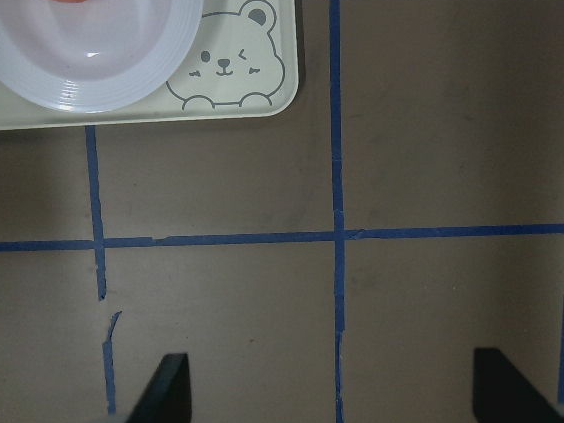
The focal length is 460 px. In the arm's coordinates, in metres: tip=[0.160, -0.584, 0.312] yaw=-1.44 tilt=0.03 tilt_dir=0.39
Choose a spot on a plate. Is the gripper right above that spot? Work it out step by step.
Plate: at (122, 52)
Going straight down, the gripper lands at: (310, 231)
Offset right in the image ≈ -0.178 m
Offset up in the image ≈ 0.180 m
Image right, in the arm's axes = (cos(yaw), sin(yaw)) = (cos(-1.44), sin(-1.44)) = (0.130, -0.991)
Image up, in the arm's axes = (-sin(yaw), cos(yaw)) = (0.991, 0.130)
Move = offset right * image right + offset up * image up = -0.178 * (0.130, -0.991) + 0.180 * (0.991, 0.130) = (0.155, 0.200) m
Goal = tip + move = (0.160, -0.584) + (0.155, 0.200) = (0.315, -0.384) m
Distance to move = sqrt(0.155^2 + 0.200^2) = 0.253 m
Lined up (within 0.02 m)? 0.253 >= 0.02, so no
